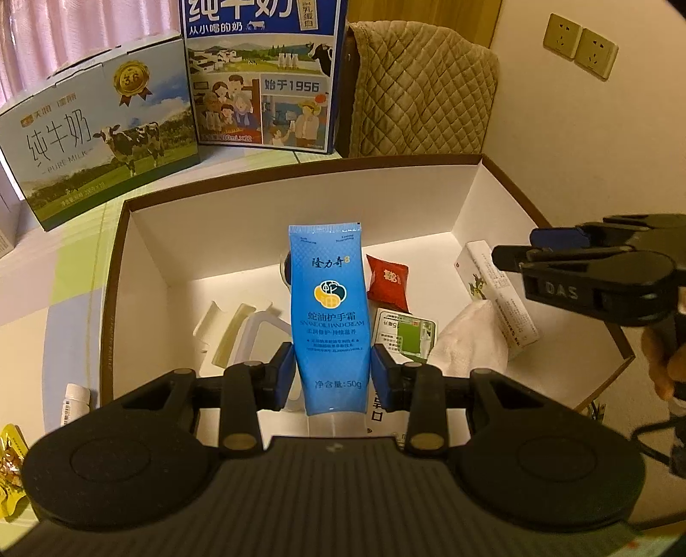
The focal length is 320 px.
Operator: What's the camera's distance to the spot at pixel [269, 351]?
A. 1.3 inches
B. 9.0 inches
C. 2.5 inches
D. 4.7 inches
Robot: B.
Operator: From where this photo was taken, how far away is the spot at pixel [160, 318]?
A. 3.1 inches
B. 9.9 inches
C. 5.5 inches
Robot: B.
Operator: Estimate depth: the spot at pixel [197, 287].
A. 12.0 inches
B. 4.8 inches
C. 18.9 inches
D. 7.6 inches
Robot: A.
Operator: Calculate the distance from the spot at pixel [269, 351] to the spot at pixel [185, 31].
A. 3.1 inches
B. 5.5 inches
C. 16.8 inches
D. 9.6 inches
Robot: C.
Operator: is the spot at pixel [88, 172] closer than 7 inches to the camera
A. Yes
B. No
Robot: B.
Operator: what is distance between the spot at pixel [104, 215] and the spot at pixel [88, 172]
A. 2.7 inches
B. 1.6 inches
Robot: A.
